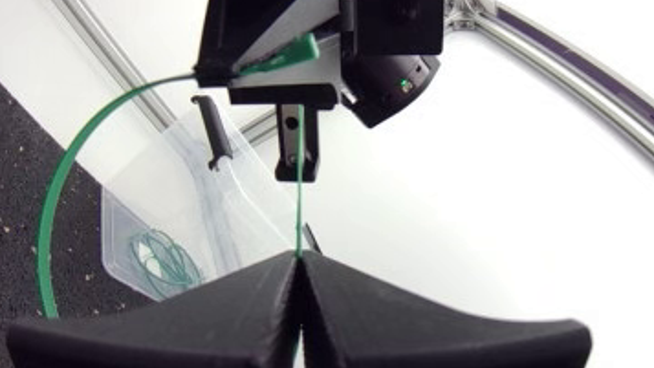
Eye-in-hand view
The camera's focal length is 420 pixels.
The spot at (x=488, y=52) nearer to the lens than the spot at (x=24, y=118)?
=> no
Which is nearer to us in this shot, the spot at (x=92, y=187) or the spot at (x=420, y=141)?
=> the spot at (x=92, y=187)
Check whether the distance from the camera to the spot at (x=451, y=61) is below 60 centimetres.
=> no
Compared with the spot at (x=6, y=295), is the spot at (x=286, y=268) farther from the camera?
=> no
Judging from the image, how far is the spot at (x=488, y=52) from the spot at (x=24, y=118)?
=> 89.8 centimetres
